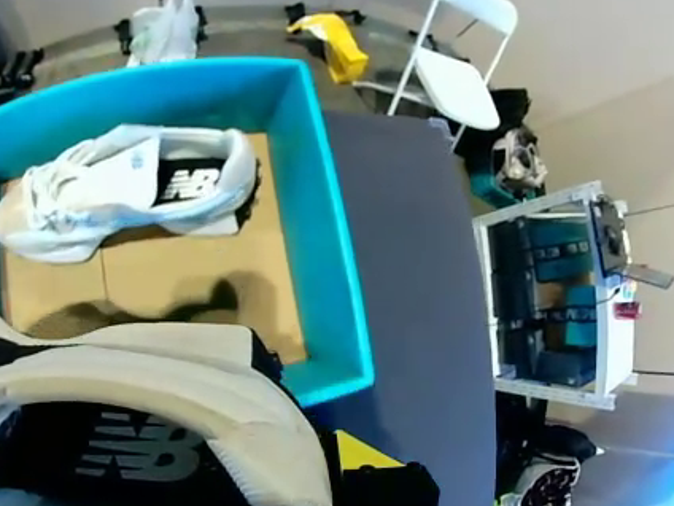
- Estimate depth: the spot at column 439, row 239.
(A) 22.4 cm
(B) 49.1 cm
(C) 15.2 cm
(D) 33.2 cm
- B
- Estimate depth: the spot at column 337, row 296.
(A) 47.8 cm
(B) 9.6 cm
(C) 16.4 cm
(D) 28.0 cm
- D
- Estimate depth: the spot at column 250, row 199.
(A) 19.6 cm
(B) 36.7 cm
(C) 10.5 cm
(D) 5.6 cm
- B
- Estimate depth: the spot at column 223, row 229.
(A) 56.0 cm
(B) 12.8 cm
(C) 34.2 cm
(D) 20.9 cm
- C
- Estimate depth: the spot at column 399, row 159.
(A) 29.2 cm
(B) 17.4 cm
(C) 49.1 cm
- C
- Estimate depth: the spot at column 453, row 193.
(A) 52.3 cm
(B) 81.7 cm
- A
